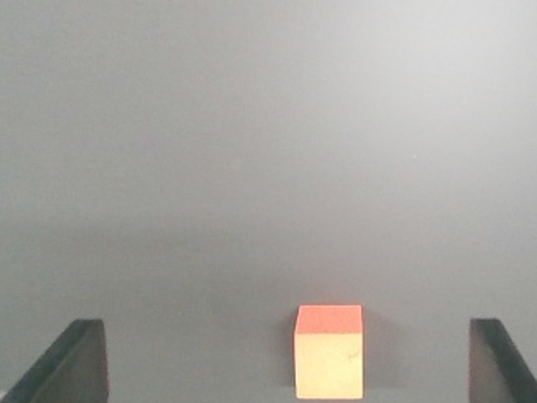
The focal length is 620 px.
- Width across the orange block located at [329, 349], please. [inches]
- Approx. 2.5 inches
